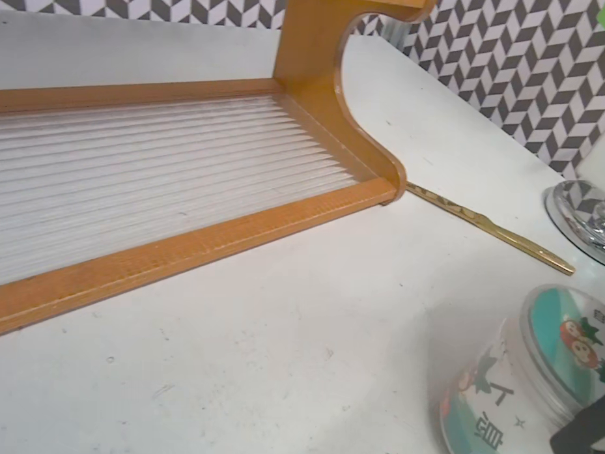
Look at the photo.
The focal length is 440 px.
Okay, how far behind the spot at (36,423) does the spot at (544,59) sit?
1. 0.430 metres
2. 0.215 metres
1

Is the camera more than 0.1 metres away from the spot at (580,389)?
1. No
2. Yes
2

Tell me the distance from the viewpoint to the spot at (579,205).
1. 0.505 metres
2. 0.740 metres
1

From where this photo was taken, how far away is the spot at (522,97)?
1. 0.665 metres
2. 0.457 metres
1

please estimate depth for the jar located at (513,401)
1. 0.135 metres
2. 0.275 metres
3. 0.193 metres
3

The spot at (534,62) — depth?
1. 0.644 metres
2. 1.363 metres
1

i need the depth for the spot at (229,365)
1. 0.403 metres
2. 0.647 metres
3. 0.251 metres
3

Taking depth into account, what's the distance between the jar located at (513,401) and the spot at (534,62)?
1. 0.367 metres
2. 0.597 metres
2

